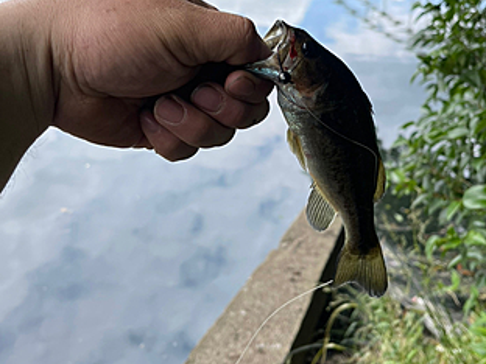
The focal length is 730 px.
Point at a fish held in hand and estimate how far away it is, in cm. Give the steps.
Pixel: (331, 145)
Opposite edges: (281, 21), (380, 294)
Apparent size = √((380 − 281)² + (294 − 21)²) = 290 px
True size ≈ 20.0 cm
Distance from the camera = focal length × true size / apparent size = 730 × 20.0 / 290 = 50.3 cm
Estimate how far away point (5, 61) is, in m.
0.529
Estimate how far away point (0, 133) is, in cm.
53.5
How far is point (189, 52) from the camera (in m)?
0.530
